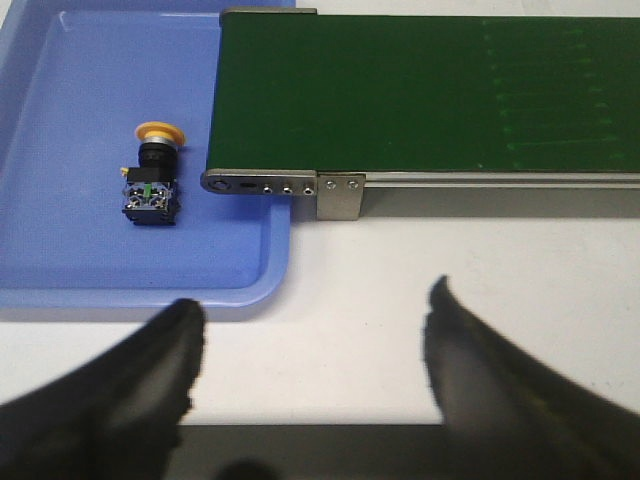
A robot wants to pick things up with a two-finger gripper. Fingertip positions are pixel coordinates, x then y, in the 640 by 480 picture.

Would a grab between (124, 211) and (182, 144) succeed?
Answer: No

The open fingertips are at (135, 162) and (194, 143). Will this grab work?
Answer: Yes

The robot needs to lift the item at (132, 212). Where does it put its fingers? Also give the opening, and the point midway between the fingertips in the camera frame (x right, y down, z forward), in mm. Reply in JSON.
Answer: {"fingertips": [[116, 180], [193, 181]], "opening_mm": 61, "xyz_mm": [-133, -30, 396]}

